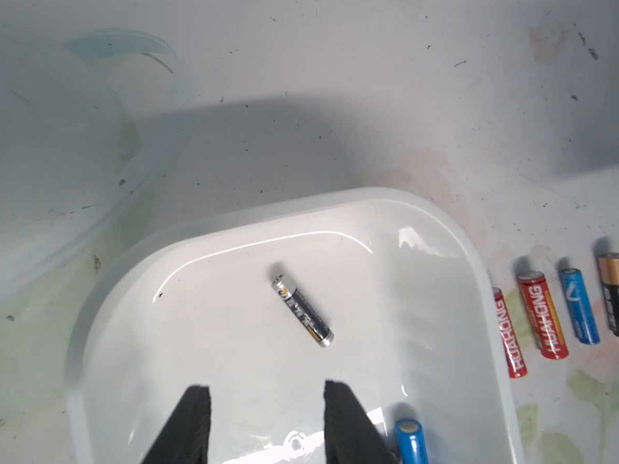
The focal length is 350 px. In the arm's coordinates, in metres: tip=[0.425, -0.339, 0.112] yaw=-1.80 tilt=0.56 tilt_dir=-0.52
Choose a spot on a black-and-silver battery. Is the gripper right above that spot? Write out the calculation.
Black-and-silver battery: pixel (289, 293)
Spot straight below the gripper: (238, 298)
Offset right in the image ≈ 0.027 m
Offset up in the image ≈ 0.002 m
Image right, in the arm's axes = (cos(yaw), sin(yaw)) = (cos(-1.80), sin(-1.80)) = (-0.227, -0.974)
Image up, in the arm's axes = (-sin(yaw), cos(yaw)) = (0.974, -0.227)
Move = offset right * image right + offset up * image up = 0.027 * (-0.227, -0.974) + 0.002 * (0.974, -0.227) = (-0.004, -0.027) m
New position = tip + move = (0.425, -0.339) + (-0.004, -0.027) = (0.421, -0.366) m
Length of the move = sqrt((-0.004)^2 + (-0.027)^2) = 0.027 m
Lined up (within 0.02 m)? 0.027 >= 0.02, so no
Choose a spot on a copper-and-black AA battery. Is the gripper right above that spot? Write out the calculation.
Copper-and-black AA battery: pixel (612, 263)
Spot straight below the gripper: (238, 298)
Offset right in the image ≈ 0.230 m
Offset up in the image ≈ 0.014 m
Image right, in the arm's axes = (cos(yaw), sin(yaw)) = (cos(-1.80), sin(-1.80)) = (-0.227, -0.974)
Image up, in the arm's axes = (-sin(yaw), cos(yaw)) = (0.974, -0.227)
Move = offset right * image right + offset up * image up = 0.230 * (-0.227, -0.974) + 0.014 * (0.974, -0.227) = (-0.039, -0.227) m
New position = tip + move = (0.425, -0.339) + (-0.039, -0.227) = (0.386, -0.566) m
Length of the move = sqrt((-0.039)^2 + (-0.227)^2) = 0.230 m
Lined up (within 0.02 m)? 0.230 >= 0.02, so no
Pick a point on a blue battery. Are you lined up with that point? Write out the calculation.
Blue battery: pixel (581, 313)
Spot straight below the gripper: (238, 298)
Offset right in the image ≈ 0.210 m
Offset up in the image ≈ -0.015 m
Image right, in the arm's axes = (cos(yaw), sin(yaw)) = (cos(-1.80), sin(-1.80)) = (-0.227, -0.974)
Image up, in the arm's axes = (-sin(yaw), cos(yaw)) = (0.974, -0.227)
Move = offset right * image right + offset up * image up = 0.210 * (-0.227, -0.974) + (-0.015) * (0.974, -0.227) = (-0.062, -0.201) m
New position = tip + move = (0.425, -0.339) + (-0.062, -0.201) = (0.363, -0.540) m
Length of the move = sqrt((-0.062)^2 + (-0.201)^2) = 0.210 m
Lined up (within 0.02 m)? 0.210 >= 0.02, so no
